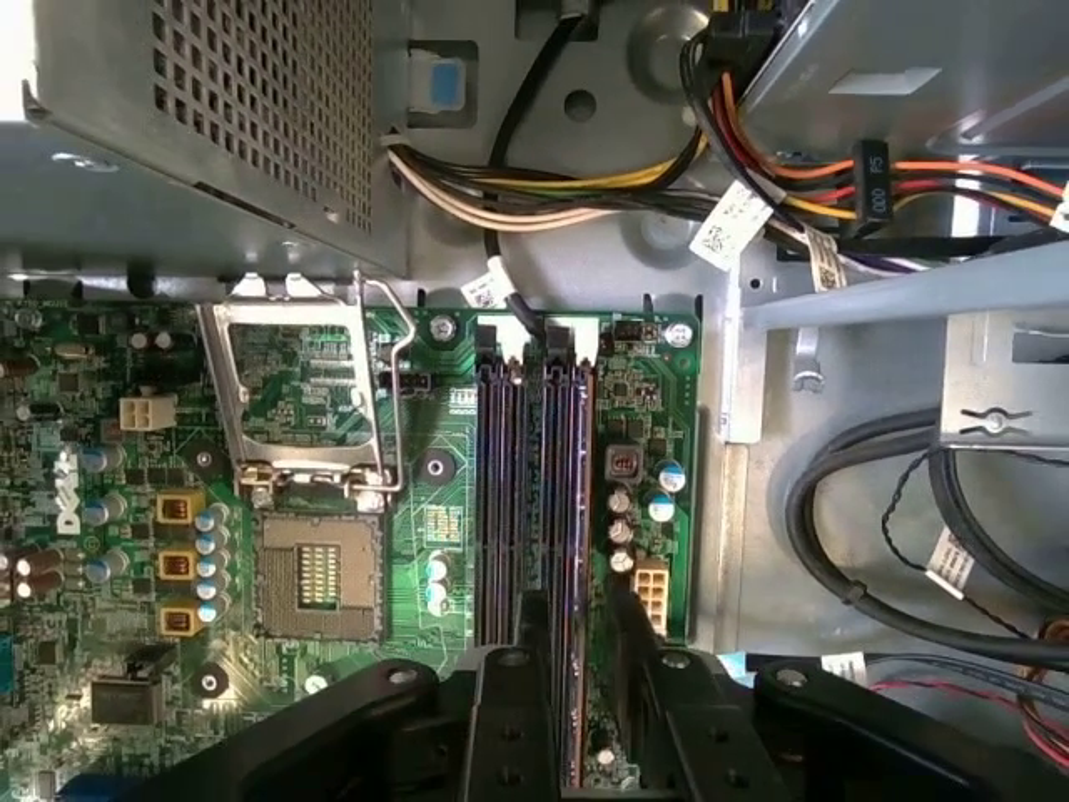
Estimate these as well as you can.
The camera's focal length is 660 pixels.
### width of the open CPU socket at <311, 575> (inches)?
1.5

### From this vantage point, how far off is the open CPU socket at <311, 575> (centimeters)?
21.2

